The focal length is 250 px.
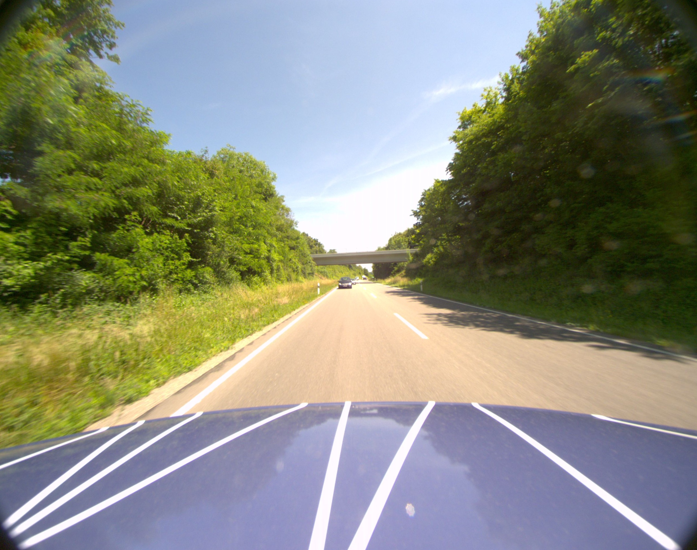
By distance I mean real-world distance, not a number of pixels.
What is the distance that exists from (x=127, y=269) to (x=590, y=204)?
1948cm

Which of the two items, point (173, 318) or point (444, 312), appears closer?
point (173, 318)

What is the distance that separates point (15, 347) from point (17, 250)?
3.25 metres

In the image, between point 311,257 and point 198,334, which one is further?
point 311,257

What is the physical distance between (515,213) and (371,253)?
40625mm

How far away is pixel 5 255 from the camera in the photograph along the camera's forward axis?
543 cm

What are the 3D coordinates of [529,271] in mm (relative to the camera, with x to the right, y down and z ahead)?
(11477, -220, 15742)

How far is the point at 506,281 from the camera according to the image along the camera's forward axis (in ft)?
57.6

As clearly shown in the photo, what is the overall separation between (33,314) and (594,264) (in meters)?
18.0

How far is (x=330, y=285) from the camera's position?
41145 millimetres

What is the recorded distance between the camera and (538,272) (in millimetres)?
15130

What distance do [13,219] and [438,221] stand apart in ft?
109

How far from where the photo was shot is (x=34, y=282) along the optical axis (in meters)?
5.67

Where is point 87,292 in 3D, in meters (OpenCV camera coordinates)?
(-7.18, 0.48, 6.80)

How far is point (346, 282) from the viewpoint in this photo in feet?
105

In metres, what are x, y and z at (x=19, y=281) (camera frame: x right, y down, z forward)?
(-7.04, 0.14, 5.29)

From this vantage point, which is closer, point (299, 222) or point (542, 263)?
point (542, 263)

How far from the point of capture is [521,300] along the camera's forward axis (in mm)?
13122

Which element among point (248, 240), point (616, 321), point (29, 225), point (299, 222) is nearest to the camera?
point (29, 225)

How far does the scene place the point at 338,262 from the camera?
2354 inches

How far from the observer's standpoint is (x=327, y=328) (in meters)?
8.07

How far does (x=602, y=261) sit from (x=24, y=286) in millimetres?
18279

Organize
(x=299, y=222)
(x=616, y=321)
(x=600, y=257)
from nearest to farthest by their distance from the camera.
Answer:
(x=616, y=321)
(x=600, y=257)
(x=299, y=222)
